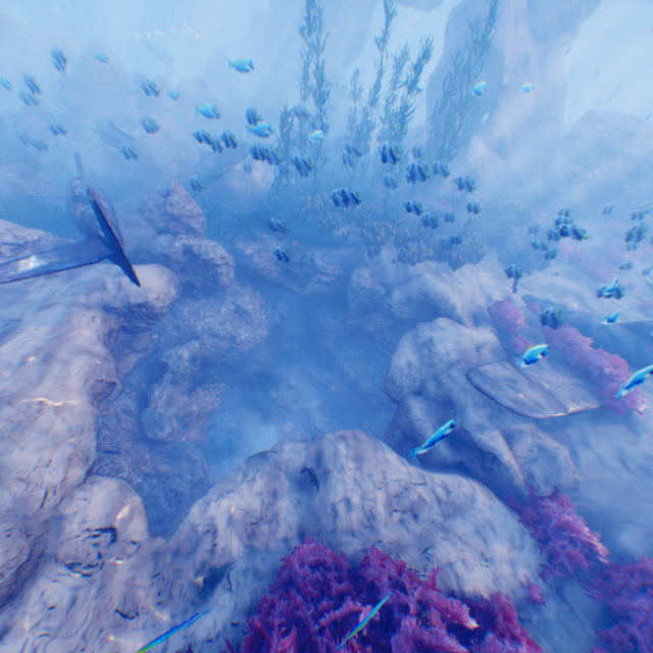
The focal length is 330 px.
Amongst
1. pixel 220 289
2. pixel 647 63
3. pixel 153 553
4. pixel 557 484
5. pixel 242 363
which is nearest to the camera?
pixel 153 553

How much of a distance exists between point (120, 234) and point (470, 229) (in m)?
13.5

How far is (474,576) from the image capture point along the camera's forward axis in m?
5.51

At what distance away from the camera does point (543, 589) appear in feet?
18.3

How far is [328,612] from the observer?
4.69 metres

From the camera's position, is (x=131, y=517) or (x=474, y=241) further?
(x=474, y=241)

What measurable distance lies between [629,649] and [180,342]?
11.9 meters

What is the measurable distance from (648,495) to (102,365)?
11698 millimetres

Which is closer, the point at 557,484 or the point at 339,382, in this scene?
the point at 557,484

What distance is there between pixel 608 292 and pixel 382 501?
5.66 metres

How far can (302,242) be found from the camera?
13.6 meters

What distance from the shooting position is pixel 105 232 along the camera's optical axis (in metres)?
6.84

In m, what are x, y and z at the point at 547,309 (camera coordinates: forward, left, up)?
(8.34, -5.65, 0.43)

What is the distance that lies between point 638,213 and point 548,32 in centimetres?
1771

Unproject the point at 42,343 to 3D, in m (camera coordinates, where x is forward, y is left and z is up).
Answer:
(6.66, 5.80, -0.34)

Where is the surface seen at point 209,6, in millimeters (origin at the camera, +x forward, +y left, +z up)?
(52781, 18886, 51709)

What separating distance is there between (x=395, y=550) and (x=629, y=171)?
23.5 m

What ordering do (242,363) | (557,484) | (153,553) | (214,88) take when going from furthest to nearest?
(214,88), (242,363), (557,484), (153,553)

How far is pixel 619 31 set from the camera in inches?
1585

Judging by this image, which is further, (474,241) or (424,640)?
(474,241)

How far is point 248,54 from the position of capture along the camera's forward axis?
3747cm

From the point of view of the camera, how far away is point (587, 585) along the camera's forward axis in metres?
5.46

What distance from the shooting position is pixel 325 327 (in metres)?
13.4
